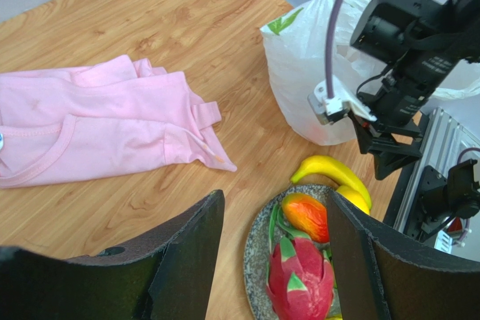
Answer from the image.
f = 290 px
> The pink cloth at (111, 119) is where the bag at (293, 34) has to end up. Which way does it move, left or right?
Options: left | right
left
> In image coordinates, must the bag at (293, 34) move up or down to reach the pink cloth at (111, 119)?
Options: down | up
down
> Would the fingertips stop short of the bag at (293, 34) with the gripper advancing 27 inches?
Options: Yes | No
No
